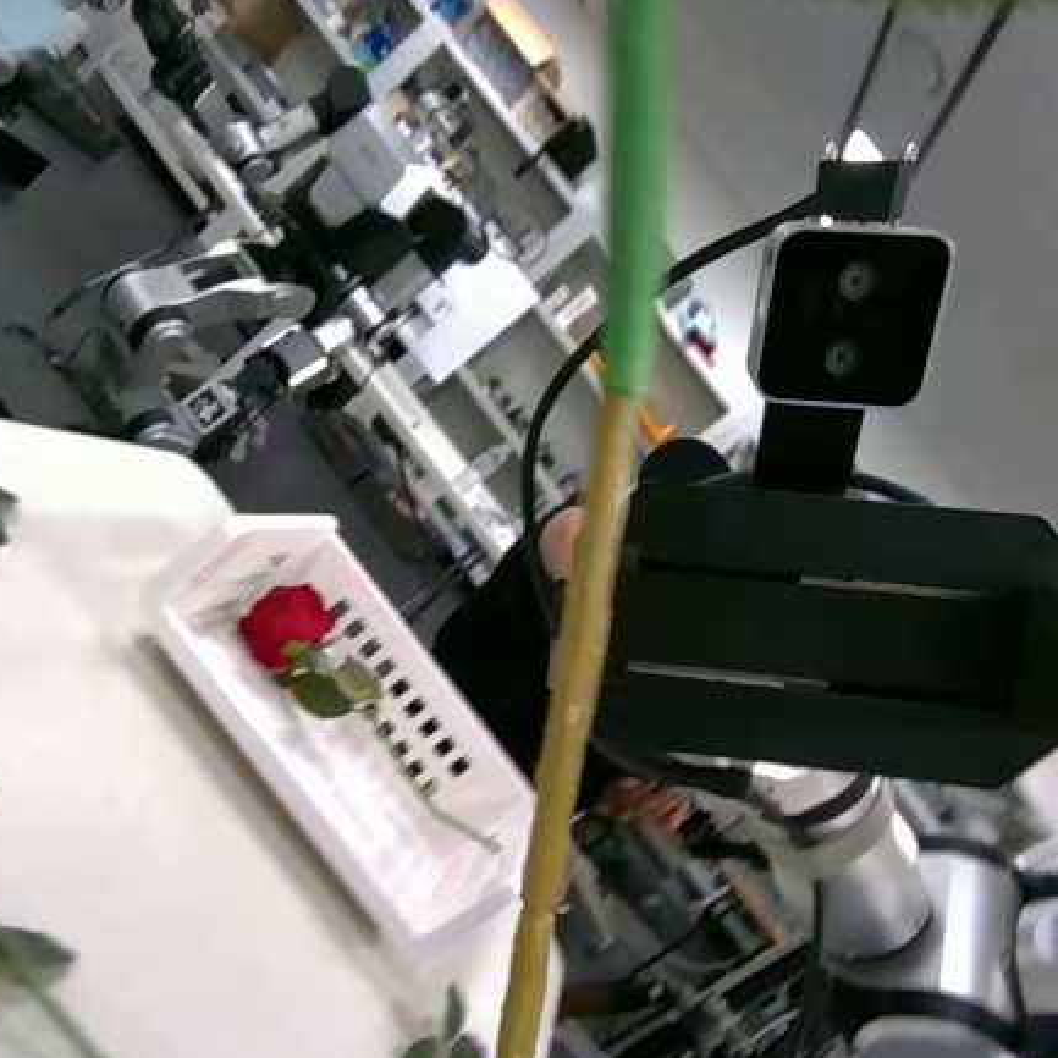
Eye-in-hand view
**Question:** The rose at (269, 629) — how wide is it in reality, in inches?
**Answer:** About 2.1 in.

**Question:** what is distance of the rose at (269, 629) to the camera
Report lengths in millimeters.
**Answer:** Close to 849 mm.

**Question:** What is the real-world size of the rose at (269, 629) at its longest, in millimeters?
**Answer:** About 81 mm.

